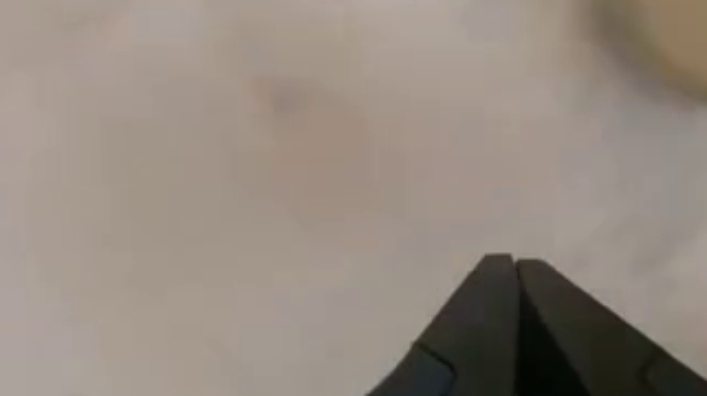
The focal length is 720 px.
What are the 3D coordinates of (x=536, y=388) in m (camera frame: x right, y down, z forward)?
(0.023, 0.024, 0.087)

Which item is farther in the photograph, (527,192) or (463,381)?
(527,192)

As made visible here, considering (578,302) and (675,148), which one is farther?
(675,148)

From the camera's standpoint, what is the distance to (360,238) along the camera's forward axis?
168mm

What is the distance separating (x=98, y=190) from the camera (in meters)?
0.16

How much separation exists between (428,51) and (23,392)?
11.6 centimetres

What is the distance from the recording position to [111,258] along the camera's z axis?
0.535ft

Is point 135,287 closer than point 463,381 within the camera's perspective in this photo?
No

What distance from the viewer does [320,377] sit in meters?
0.17

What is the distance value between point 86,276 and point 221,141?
0.134 feet

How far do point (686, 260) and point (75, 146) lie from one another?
5.87 inches

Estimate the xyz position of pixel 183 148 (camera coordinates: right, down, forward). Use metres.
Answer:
(-0.036, -0.011, 0.159)

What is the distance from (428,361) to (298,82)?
0.10 metres

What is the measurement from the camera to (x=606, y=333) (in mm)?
75

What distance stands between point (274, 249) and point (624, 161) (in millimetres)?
88

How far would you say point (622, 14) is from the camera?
162mm

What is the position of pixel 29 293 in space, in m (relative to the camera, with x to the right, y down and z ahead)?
(-0.068, 0.020, 0.163)

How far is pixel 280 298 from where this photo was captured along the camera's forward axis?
16.9 cm

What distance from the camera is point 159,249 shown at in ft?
0.54

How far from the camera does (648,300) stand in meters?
0.18

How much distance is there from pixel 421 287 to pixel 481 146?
0.121 feet
